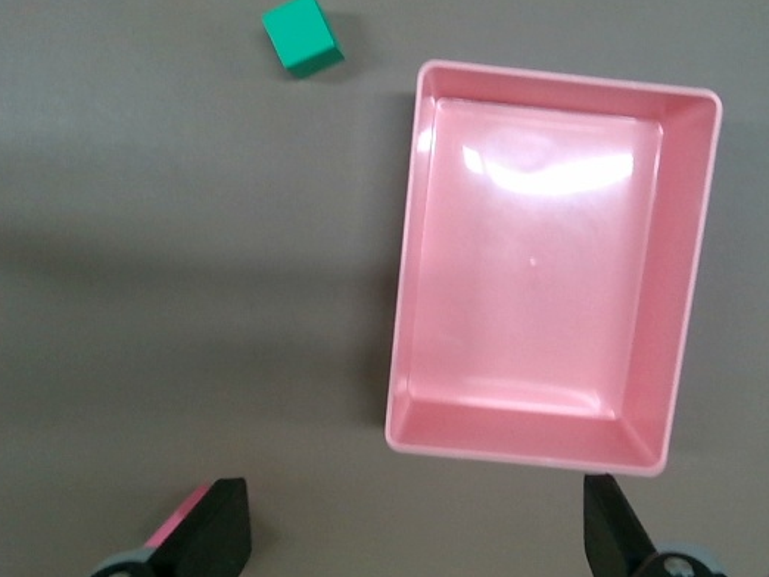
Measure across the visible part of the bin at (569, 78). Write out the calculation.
Physical size ~ 32.6 cm
Opposite edges: (529, 465), (571, 77)
Size in pixels = sqrt((571 - 529)**2 + (465 - 77)**2) = 390 px
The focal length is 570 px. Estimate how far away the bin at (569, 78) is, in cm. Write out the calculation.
Depth = focal length * physical size / size in pixels = 570 * 32.6 / 390 = 47.6 cm
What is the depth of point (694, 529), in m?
0.599
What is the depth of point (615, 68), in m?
0.535
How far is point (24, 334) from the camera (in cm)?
57.6
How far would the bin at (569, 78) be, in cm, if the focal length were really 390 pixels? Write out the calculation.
Depth = focal length * physical size / size in pixels = 390 * 32.6 / 390 = 32.6 cm
